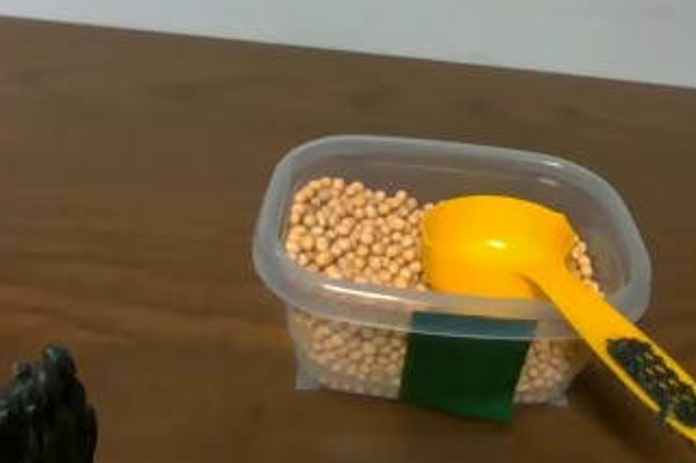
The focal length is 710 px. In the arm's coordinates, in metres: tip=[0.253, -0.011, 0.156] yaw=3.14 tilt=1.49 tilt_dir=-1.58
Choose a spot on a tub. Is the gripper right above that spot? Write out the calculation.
Tub: at (305, 305)
Spot straight below the gripper: below the picture
Gap right in the picture ~ -0.033 m
Gap up in the picture ~ 0.130 m
Picture right, in the arm's axes = (cos(yaw), sin(yaw)) = (cos(3.14), sin(3.14)) = (-1.000, 0.002)
Picture up, in the arm's axes = (-sin(yaw), cos(yaw)) = (-0.002, -1.000)
Move = gap right * picture right + gap up * picture up = -0.033 * (-1.000, 0.002) + 0.130 * (-0.002, -1.000) = (0.033, -0.130) m
Target = tip + move = (0.253, -0.011) + (0.033, -0.130) = (0.286, -0.141) m
Distance to move = sqrt(0.033**2 + (-0.130)**2) = 0.134 m
Lined up (within 0.02 m)? 0.134 >= 0.02, so no
